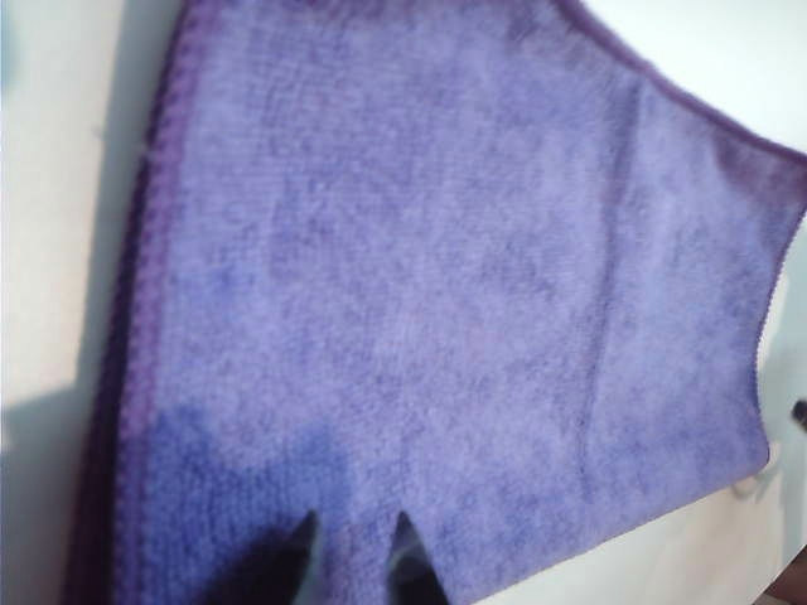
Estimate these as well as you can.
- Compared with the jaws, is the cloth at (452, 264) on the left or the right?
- Right for the cloth at (452, 264).
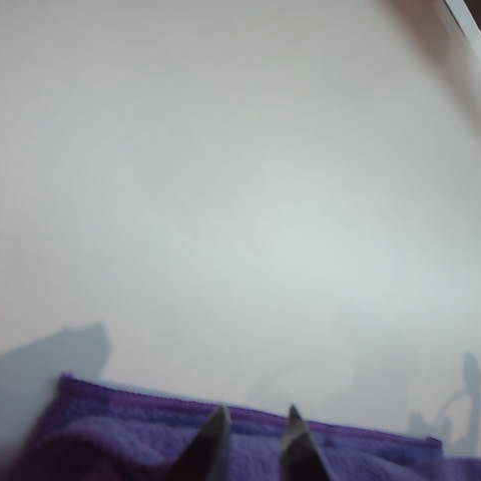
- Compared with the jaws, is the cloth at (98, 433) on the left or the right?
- Left for the cloth at (98, 433).
